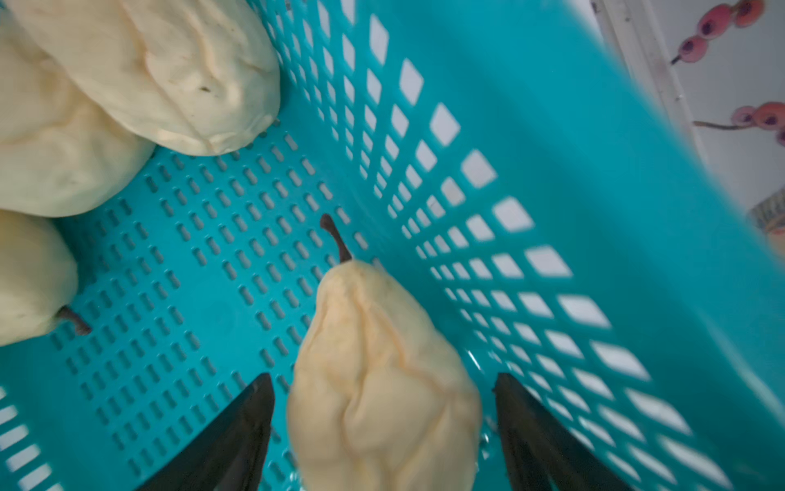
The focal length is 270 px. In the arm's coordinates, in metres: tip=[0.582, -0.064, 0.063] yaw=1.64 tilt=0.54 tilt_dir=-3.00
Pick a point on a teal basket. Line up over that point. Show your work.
Teal basket: at (483, 152)
Spot straight below the gripper: (385, 392)
Gap right in the image ≈ 0.019 m
Gap up in the image ≈ 0.062 m
Image right, in the arm's axes = (cos(yaw), sin(yaw)) = (cos(1.64), sin(1.64)) = (-0.069, 0.998)
Image up, in the arm's axes = (-sin(yaw), cos(yaw)) = (-0.998, -0.069)
Move = gap right × image right + gap up × image up = 0.019 × (-0.069, 0.998) + 0.062 × (-0.998, -0.069) = (-0.063, 0.015) m
New position = tip + move = (0.582, -0.064) + (-0.063, 0.015) = (0.519, -0.049) m
Length of the move = √((-0.063)² + 0.015²) = 0.065 m
Lined up before the move (within 0.02 m)? 0.065 ≥ 0.02, so no
